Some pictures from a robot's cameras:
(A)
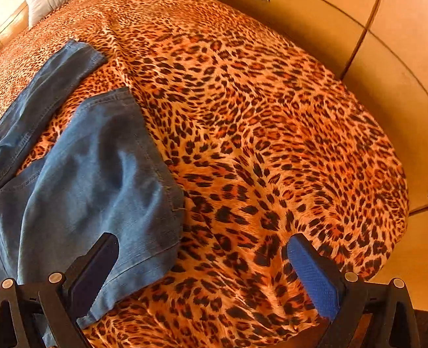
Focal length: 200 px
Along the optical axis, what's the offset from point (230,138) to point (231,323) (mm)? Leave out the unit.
-83
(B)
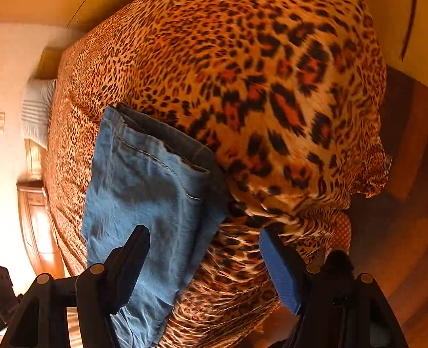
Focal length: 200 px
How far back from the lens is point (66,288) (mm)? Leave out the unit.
55
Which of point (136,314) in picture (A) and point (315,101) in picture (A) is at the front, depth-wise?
point (136,314) in picture (A)
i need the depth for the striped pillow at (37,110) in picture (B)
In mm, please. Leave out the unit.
983
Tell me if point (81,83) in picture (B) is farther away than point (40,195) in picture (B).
no
